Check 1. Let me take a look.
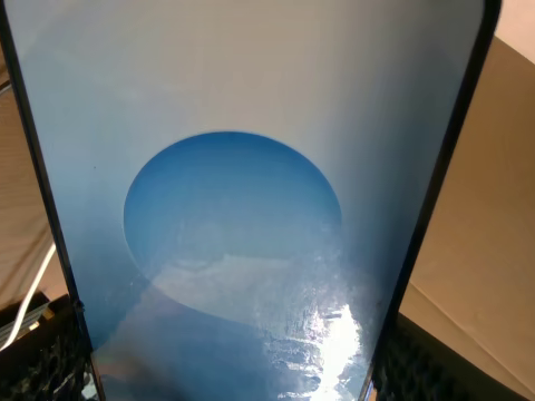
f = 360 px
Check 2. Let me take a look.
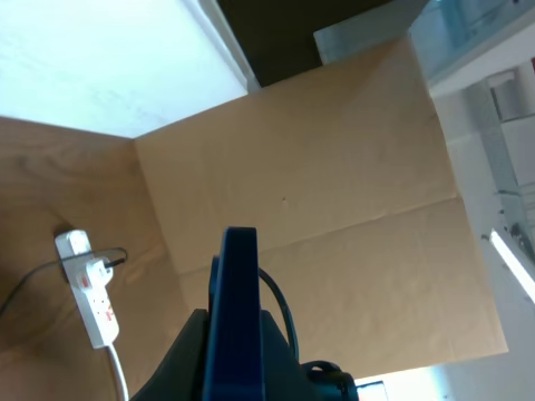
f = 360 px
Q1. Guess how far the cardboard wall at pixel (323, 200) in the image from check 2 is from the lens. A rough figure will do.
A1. 95 cm

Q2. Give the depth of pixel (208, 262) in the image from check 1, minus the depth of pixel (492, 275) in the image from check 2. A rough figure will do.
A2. -325 cm

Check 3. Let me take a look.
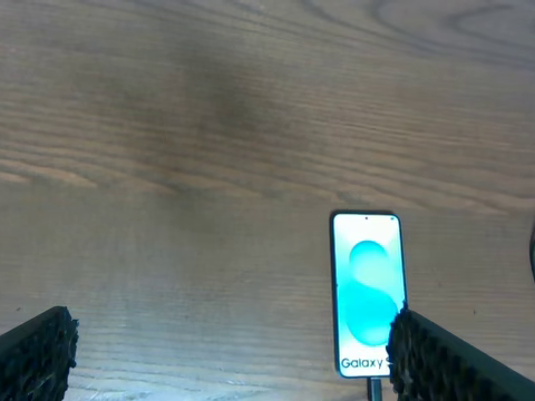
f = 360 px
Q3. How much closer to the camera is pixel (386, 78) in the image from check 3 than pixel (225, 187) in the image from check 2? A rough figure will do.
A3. 55 cm

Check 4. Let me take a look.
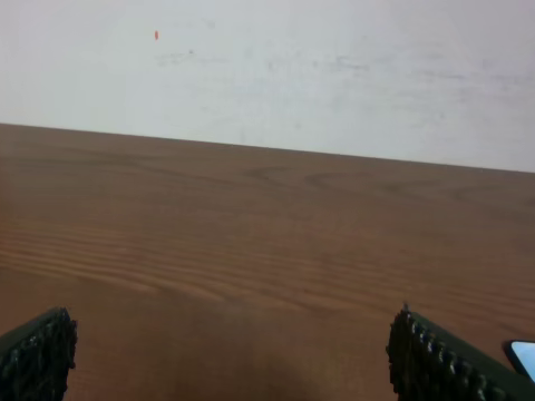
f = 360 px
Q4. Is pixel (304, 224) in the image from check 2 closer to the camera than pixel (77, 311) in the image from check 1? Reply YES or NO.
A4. NO

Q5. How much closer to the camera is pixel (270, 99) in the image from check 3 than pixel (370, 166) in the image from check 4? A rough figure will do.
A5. 19 cm

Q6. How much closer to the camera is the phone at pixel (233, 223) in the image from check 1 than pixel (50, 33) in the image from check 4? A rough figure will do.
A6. 46 cm

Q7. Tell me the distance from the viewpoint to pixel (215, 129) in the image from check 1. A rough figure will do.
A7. 6 cm

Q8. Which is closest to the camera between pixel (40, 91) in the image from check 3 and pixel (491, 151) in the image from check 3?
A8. pixel (40, 91) in the image from check 3

